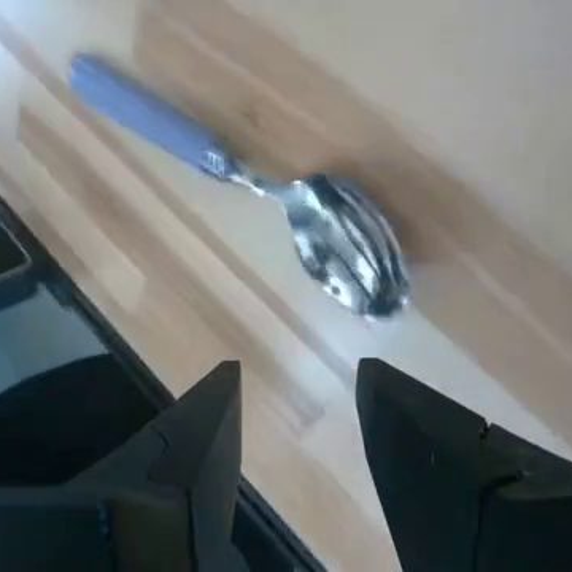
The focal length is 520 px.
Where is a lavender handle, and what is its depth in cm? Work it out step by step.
Position in the image: (107, 89)
Endpoints: (141, 134), (162, 100)
Size in pixels = √((162 - 141)² + (134 - 100)²) = 40 px
Actual size ≈ 1.5 cm
Distance from the camera = focal length · actual size / size in pixels = 520 · 1.5 / 40 = 19.5 cm
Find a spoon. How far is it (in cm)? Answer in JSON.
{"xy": [342, 235], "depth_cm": 13.9}
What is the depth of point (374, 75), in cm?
13.2
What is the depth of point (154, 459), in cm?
6.4
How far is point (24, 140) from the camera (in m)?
0.27
